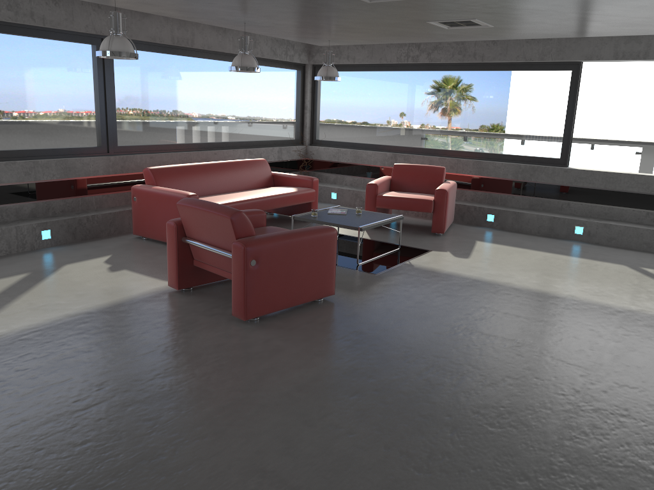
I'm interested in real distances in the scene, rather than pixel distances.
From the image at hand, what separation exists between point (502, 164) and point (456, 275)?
3414 mm

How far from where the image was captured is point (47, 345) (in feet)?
13.0

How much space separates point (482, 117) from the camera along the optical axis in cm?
900

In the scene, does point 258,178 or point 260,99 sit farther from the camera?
point 260,99

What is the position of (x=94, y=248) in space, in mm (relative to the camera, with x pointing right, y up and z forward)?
(-2691, -41, 6564)

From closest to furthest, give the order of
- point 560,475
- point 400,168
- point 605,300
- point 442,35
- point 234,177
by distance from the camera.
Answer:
1. point 560,475
2. point 605,300
3. point 442,35
4. point 234,177
5. point 400,168

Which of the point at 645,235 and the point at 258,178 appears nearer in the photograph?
the point at 645,235

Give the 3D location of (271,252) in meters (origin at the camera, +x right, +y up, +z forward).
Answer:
(-0.44, -0.06, 4.47)

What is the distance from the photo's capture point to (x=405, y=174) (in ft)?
28.5

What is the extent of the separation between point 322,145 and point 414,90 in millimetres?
2084

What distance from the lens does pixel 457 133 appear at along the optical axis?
9.28 metres

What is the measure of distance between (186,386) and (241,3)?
3811mm

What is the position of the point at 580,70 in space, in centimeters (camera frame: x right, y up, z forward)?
(359, 248, 803)

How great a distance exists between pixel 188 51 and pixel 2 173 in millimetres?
3229

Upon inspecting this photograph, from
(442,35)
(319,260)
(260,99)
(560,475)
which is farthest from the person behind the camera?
(260,99)

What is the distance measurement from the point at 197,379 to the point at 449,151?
6.89 meters

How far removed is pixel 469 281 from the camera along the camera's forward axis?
5864mm

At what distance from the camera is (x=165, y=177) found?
713 centimetres

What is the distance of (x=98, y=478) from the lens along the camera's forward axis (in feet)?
8.49

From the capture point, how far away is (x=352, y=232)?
7943 millimetres

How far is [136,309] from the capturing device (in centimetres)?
469

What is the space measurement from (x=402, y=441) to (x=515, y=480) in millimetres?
582
